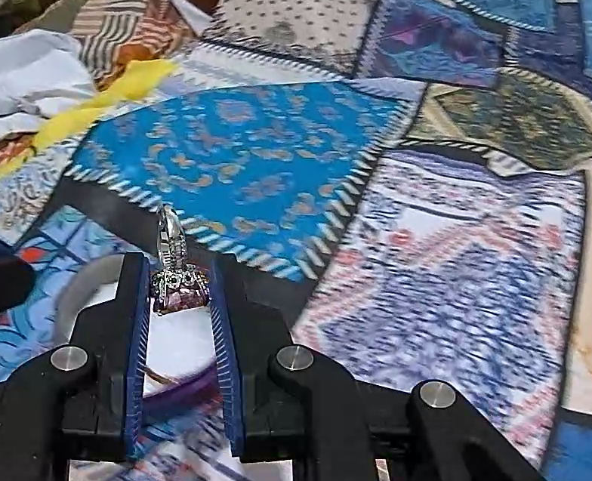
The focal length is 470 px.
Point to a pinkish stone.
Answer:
(181, 288)

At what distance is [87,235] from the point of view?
0.993ft

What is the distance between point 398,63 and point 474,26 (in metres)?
0.147

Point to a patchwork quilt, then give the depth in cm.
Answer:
(451, 184), 33.3 cm

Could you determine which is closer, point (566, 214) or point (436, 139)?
point (566, 214)

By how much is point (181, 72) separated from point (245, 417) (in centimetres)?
57.1

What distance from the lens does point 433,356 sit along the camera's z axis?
21.4cm

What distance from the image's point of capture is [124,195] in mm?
320

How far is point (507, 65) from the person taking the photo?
52.6 centimetres

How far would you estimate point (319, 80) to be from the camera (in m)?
0.542

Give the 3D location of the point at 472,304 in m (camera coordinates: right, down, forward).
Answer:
(0.093, 0.036, 0.230)

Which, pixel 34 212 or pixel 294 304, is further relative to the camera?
pixel 34 212

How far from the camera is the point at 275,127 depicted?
0.386 m

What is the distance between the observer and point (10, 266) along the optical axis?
0.439 feet

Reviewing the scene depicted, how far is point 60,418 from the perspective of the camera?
0.213 ft

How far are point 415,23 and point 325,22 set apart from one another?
5.37 inches

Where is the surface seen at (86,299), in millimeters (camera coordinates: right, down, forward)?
(-119, 37, 251)

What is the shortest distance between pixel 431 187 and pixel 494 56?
36.4 cm

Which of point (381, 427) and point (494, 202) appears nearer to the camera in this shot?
point (381, 427)
